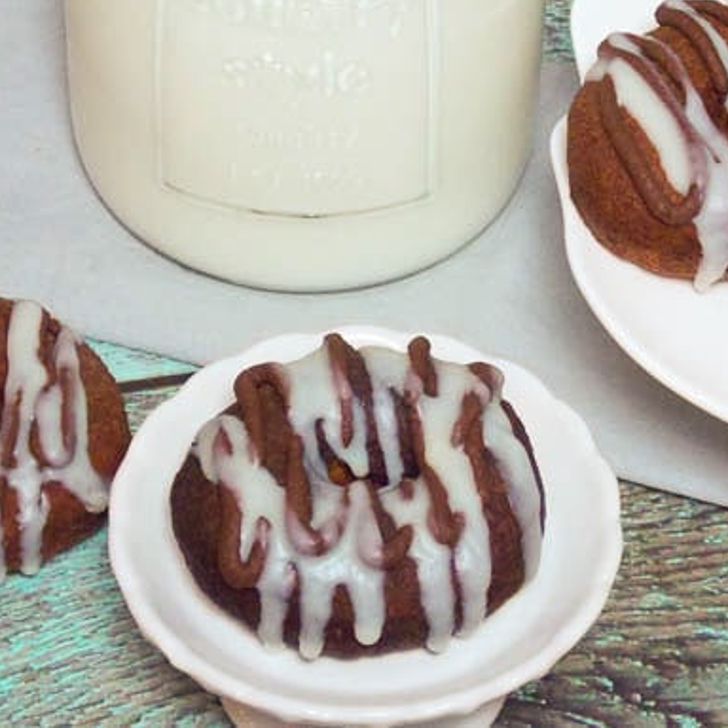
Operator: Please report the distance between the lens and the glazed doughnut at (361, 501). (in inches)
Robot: 24.0 inches.
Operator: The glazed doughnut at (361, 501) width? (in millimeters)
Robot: 78 millimeters.
